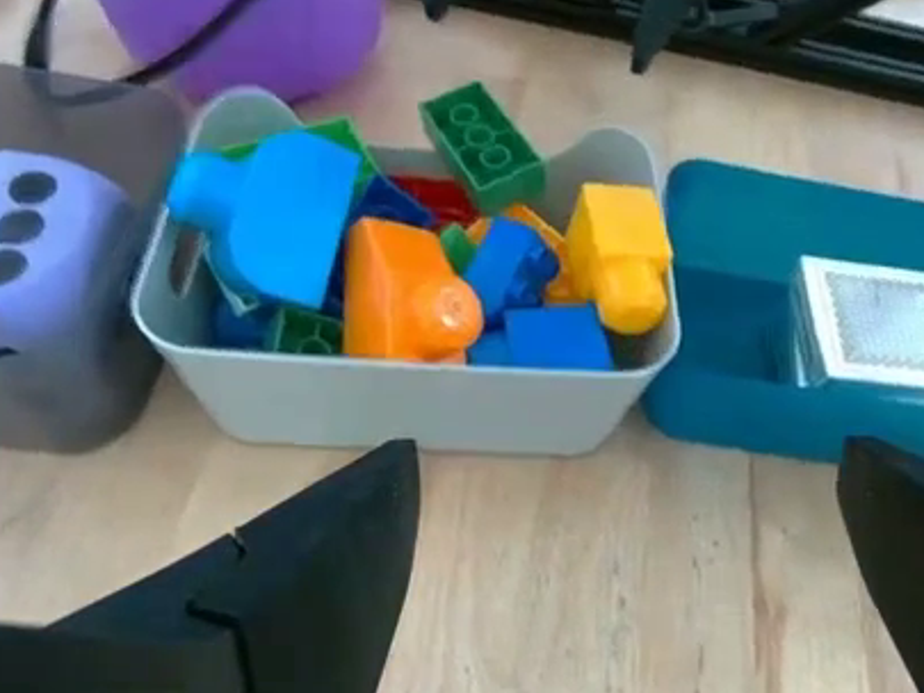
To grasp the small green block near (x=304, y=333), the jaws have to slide left.
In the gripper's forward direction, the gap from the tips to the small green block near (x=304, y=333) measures 16.7 cm.
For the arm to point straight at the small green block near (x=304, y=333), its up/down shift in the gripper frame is 4.1 cm down.
